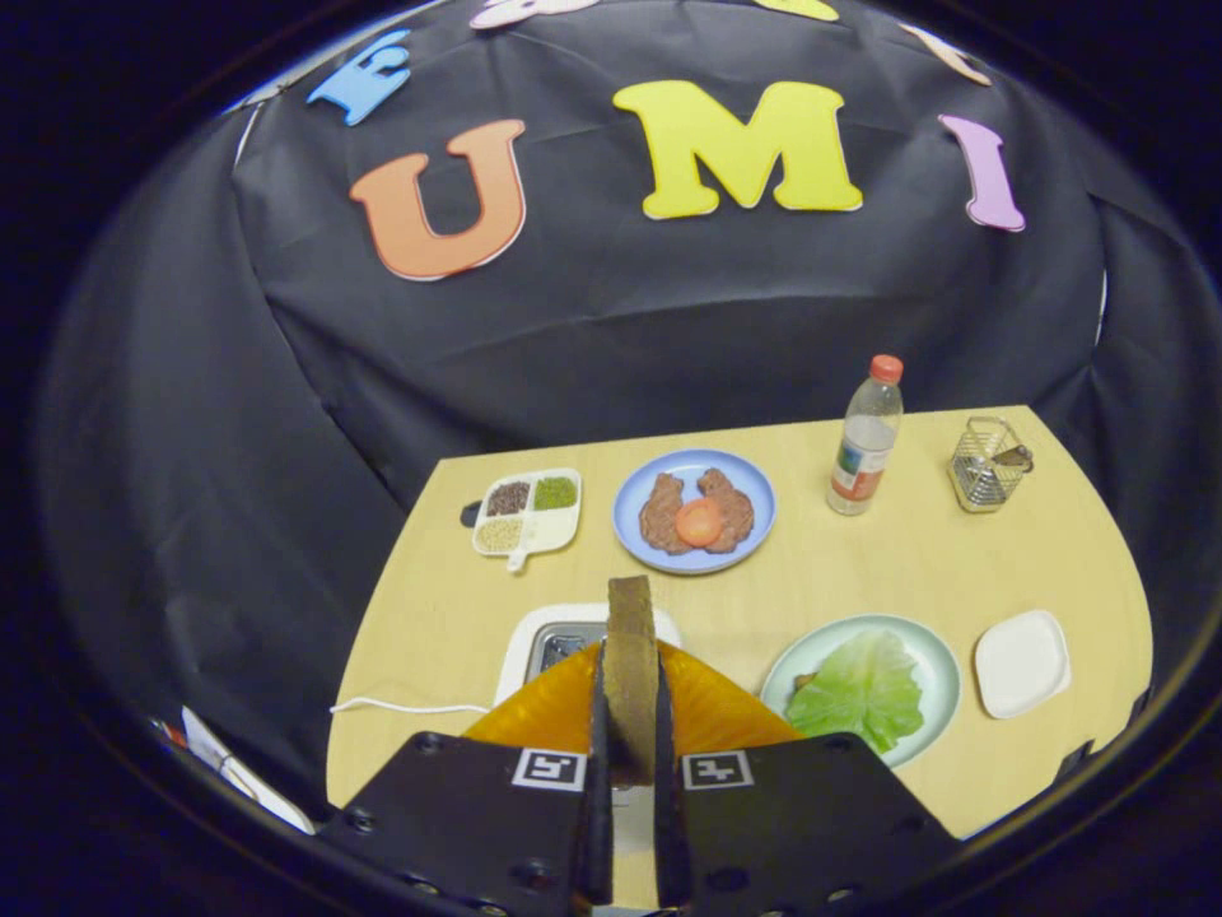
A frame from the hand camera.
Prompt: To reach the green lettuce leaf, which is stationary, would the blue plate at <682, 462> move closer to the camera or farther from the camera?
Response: Closer

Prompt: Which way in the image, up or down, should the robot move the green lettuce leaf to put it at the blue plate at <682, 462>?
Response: Up

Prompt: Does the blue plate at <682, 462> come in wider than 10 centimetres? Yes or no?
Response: Yes

